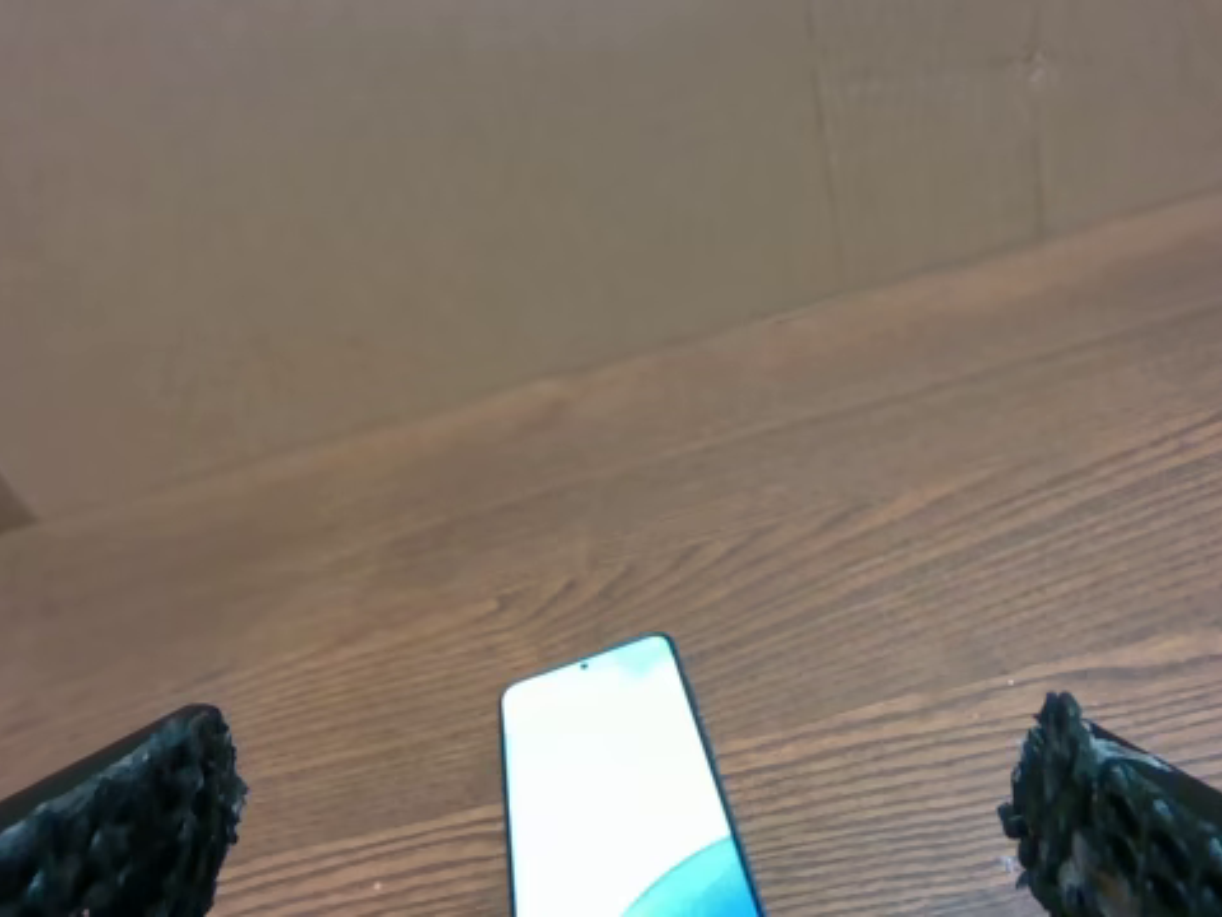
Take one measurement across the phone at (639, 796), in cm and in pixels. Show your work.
Actual size ≈ 7.4 cm
Opposite edges: (510, 840), (715, 771)
Size in the image = sqrt((715 - 510)^2 + (840 - 771)^2) = 216 px
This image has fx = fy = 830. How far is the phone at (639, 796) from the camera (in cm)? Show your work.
Depth = focal length * actual size / size in the image = 830 * 7.4 / 216 = 28.4 cm
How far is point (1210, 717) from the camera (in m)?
0.258
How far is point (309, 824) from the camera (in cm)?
32.1
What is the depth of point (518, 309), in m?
0.604
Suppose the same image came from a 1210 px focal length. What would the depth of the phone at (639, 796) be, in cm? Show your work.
Depth = focal length * actual size / size in the image = 1210 * 7.4 / 216 = 41.5 cm
